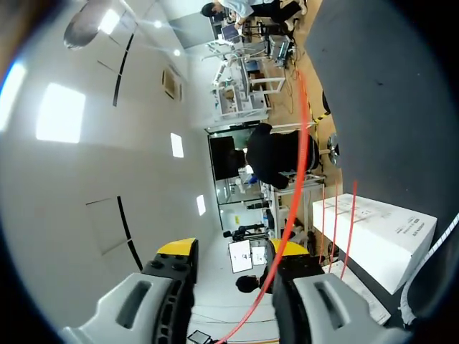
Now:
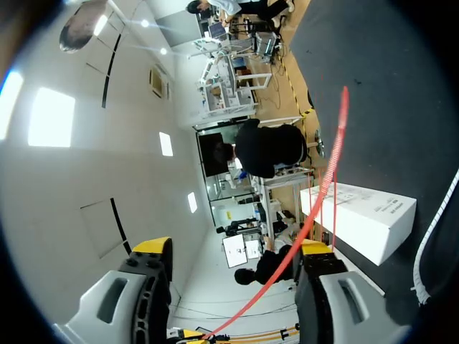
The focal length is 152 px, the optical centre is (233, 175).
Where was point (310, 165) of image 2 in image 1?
[321, 172]
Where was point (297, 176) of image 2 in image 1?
[308, 184]
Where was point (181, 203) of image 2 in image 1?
[190, 206]
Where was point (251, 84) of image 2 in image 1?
[264, 88]
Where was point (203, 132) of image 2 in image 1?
[215, 135]
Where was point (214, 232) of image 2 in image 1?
[221, 236]
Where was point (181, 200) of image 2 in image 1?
[189, 202]
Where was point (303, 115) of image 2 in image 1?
[315, 120]
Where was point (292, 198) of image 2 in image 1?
[302, 205]
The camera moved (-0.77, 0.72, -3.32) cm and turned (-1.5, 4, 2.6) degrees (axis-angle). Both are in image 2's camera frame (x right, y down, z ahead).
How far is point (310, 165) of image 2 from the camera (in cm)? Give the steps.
Match in image 1: (321, 172)
Lens distortion: too large to triangulate
Estimated depth ≈ 192.8 cm
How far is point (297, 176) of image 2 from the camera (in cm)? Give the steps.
Match in image 1: (308, 184)
Lens distortion: too large to triangulate
Estimated depth ≈ 195.5 cm
